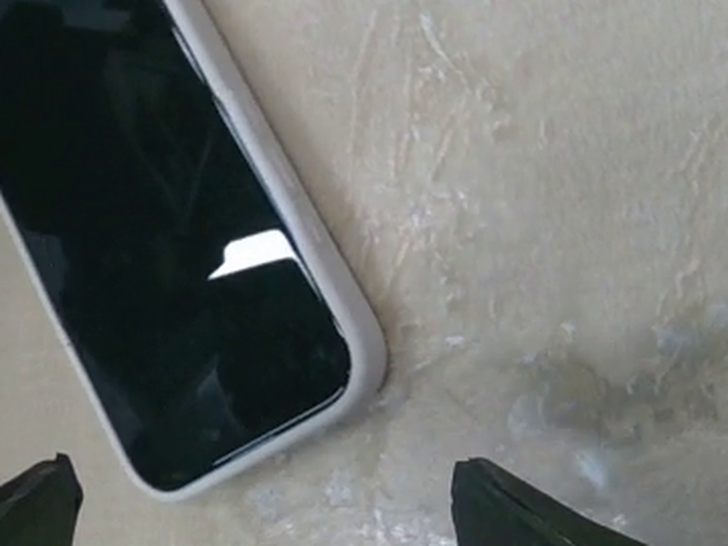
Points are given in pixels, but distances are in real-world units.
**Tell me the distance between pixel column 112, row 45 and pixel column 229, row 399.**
8.4 centimetres

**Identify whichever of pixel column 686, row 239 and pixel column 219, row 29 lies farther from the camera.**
pixel column 219, row 29

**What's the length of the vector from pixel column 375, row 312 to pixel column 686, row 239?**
6.2 centimetres

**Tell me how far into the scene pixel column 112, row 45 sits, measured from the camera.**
19.4 centimetres

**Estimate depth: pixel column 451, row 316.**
17.6 centimetres

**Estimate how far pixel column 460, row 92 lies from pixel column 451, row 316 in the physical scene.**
4.3 centimetres

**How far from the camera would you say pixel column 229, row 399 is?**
19.0 centimetres

